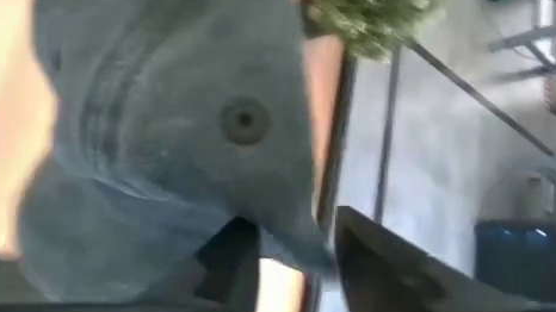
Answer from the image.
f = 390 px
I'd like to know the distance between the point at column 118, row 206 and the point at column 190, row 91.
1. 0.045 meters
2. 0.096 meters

1. 0.045 meters

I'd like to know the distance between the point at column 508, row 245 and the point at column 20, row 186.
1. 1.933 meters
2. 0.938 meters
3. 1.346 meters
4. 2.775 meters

4. 2.775 meters

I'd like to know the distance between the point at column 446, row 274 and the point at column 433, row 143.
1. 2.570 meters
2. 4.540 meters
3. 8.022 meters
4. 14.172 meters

1. 2.570 meters

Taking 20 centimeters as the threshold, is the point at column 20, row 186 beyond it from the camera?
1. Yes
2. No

1. Yes

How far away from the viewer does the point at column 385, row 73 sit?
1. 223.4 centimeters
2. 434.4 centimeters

1. 223.4 centimeters

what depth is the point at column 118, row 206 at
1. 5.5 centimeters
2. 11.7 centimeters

2. 11.7 centimeters

